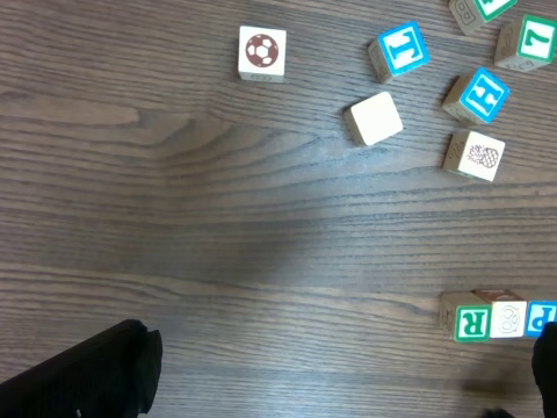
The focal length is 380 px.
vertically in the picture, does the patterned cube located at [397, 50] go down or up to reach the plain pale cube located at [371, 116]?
down
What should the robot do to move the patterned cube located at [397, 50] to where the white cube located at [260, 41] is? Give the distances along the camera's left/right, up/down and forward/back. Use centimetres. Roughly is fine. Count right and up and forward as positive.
-9, 0, -1
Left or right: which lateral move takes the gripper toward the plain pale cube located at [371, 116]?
right
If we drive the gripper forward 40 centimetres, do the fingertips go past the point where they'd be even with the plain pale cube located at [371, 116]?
yes
